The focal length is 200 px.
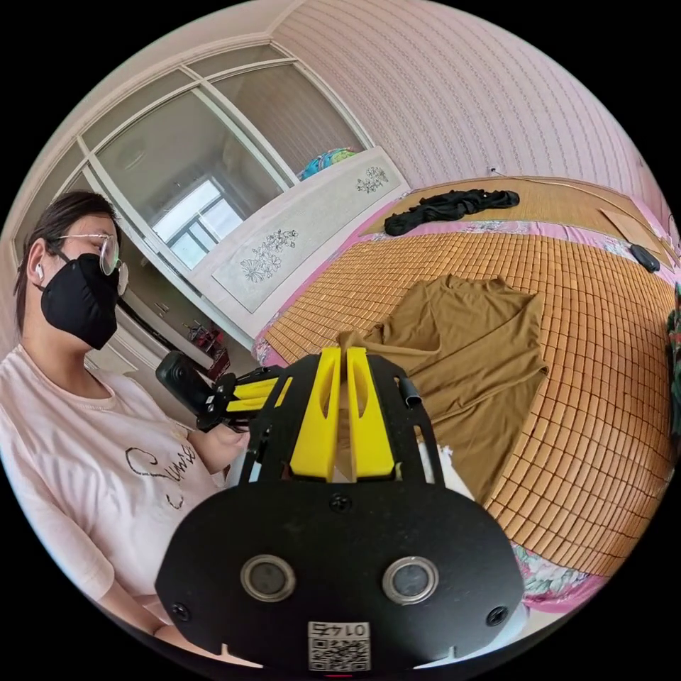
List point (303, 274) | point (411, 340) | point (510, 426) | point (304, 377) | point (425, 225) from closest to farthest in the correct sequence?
point (304, 377)
point (510, 426)
point (411, 340)
point (425, 225)
point (303, 274)

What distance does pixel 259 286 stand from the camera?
1.090 metres

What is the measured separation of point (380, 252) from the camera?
92.1 centimetres

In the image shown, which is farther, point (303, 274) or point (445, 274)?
point (303, 274)

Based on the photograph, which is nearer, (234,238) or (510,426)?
(510,426)

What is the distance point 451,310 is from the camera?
0.479 meters

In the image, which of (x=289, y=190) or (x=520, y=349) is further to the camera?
(x=289, y=190)

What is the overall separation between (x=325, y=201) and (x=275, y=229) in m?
0.412

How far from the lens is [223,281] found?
0.981 m

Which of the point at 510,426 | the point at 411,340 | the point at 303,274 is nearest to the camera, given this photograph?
the point at 510,426

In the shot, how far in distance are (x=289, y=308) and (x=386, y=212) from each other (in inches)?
40.80

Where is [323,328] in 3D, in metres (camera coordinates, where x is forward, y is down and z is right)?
(0.753, -0.070, -0.067)

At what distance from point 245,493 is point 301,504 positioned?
0.055 ft

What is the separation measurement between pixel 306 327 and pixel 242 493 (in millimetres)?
819

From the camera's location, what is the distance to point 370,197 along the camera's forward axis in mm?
1288

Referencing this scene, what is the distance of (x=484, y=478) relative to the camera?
8.98 inches

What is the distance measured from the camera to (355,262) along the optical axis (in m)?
1.001

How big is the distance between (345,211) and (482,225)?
944mm

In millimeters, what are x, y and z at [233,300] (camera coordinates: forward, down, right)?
(1033, -270, -625)

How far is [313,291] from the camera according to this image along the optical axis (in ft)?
3.432

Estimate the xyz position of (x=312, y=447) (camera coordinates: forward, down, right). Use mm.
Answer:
(63, 35, -10)

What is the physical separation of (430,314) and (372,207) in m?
1.283

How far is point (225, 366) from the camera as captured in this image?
9.683 ft
